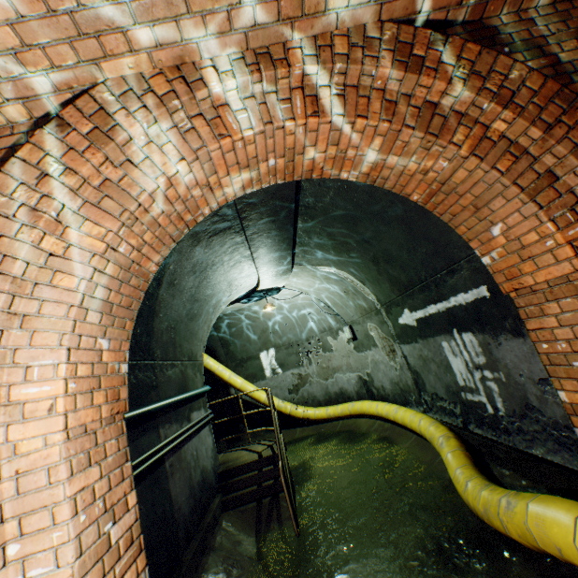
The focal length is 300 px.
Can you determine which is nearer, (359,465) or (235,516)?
(235,516)

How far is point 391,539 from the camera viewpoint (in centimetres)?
412

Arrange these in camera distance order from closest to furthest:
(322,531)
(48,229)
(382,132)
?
(48,229) → (382,132) → (322,531)

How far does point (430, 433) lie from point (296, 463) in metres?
4.28

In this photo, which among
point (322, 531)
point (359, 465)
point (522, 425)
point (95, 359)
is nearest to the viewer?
point (95, 359)

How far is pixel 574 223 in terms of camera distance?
6.19ft

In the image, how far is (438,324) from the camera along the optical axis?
4.97m

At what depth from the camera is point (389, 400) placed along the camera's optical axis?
27.3ft

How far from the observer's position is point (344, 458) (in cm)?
749

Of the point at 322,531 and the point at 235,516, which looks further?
the point at 235,516

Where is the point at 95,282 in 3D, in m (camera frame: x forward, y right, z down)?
(1.87, -1.20, -0.04)

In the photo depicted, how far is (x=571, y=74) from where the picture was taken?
214 cm

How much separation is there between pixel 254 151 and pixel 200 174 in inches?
17.2

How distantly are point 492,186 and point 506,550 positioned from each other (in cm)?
372

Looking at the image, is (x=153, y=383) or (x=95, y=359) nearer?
(x=95, y=359)

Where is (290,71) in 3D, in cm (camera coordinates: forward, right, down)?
(200, 1, -146)

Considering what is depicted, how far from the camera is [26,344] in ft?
5.51

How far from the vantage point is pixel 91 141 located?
1.83 m

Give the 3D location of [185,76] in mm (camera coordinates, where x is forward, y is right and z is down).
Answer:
(1950, -675, -1392)

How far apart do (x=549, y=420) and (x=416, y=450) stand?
3.25 m

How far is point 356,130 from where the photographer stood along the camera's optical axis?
216 cm

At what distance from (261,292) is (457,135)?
6.99 meters

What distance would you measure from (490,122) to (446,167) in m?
0.37
